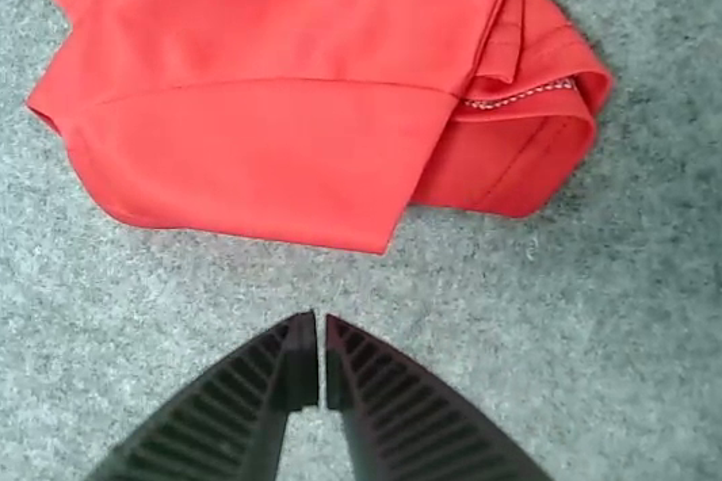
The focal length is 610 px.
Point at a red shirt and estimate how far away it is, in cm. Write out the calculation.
Location: (289, 61)
Opposite edges: (44, 75), (608, 75)
Span in the image = 608 − 44 = 564 px
Real span ≈ 18.6 cm
Depth = focal length × real span ÷ span in the image = 610 × 18.6 ÷ 564 = 20.1 cm
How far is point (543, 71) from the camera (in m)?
0.187
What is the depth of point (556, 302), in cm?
20.7
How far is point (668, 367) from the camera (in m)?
0.203
